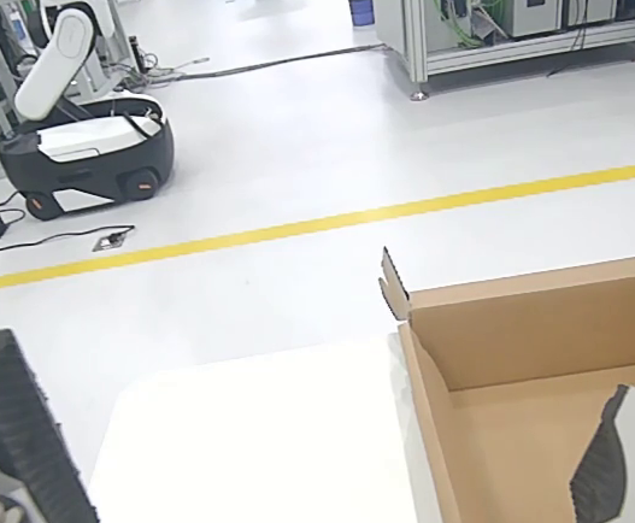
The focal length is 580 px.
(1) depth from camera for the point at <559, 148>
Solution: ~90.7 in
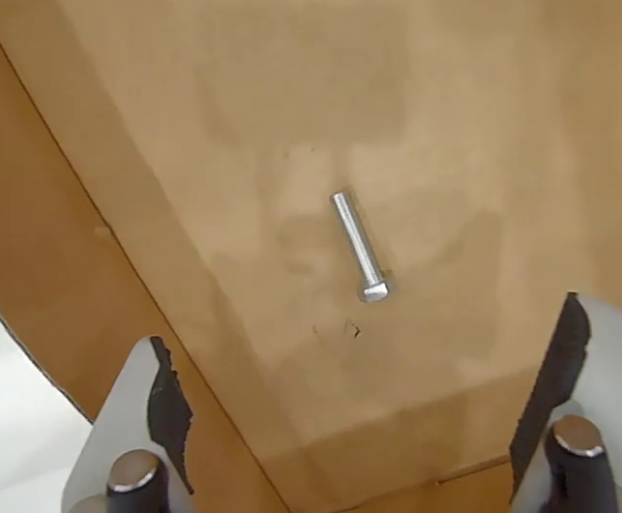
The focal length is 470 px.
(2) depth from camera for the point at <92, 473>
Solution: ~3.5 in
